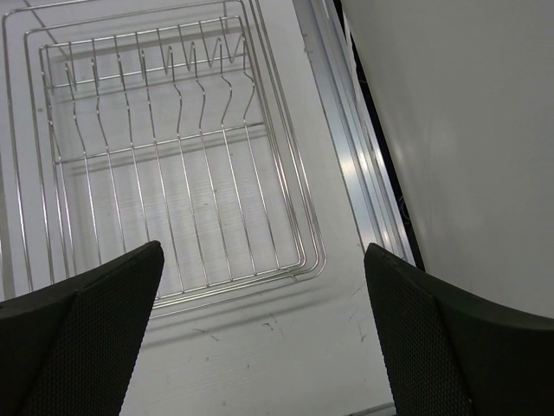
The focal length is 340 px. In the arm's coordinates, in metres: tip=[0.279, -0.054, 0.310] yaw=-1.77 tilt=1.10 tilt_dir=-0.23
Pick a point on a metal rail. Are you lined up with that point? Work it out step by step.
Metal rail: at (359, 165)
Where the gripper would land if lowered vertically: (259, 274)
Error right in the picture ≈ 0.142 m
Error up in the picture ≈ 0.157 m
Picture right, in the arm's axes = (cos(yaw), sin(yaw)) = (cos(-1.77), sin(-1.77)) = (-0.198, -0.980)
Picture up, in the arm's axes = (-sin(yaw), cos(yaw)) = (0.980, -0.198)
Move = error right · picture right + error up · picture up = 0.142 · (-0.198, -0.980) + 0.157 · (0.980, -0.198) = (0.126, -0.170) m
New position = tip + move = (0.279, -0.054) + (0.126, -0.170) = (0.405, -0.224) m
Distance to move = √(0.126² + (-0.170)²) = 0.212 m
Lined up (within 0.02 m)? 0.212 ≥ 0.02, so no
